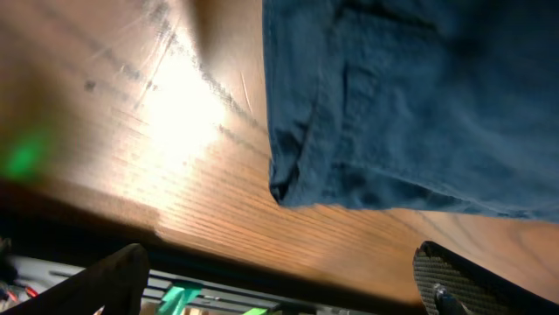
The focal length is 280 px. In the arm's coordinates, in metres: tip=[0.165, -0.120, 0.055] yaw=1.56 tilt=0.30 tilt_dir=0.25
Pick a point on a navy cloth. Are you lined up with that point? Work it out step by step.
Navy cloth: at (412, 83)
Spot straight below the gripper: (269, 137)
Error right in the picture ≈ 0.067 m
Error up in the picture ≈ 0.027 m
Picture right, in the arm's axes = (cos(yaw), sin(yaw)) = (cos(1.56), sin(1.56)) = (0.011, 1.000)
Picture up, in the arm's axes = (-sin(yaw), cos(yaw)) = (-1.000, 0.011)
Move = error right × picture right + error up × picture up = 0.067 × (0.011, 1.000) + 0.027 × (-1.000, 0.011) = (-0.026, 0.067) m
Goal = tip + move = (0.165, -0.120) + (-0.026, 0.067) = (0.139, -0.053) m
Distance to move = √((-0.026)² + 0.067²) = 0.072 m
Lined up (within 0.02 m)? 0.072 ≥ 0.02, so no
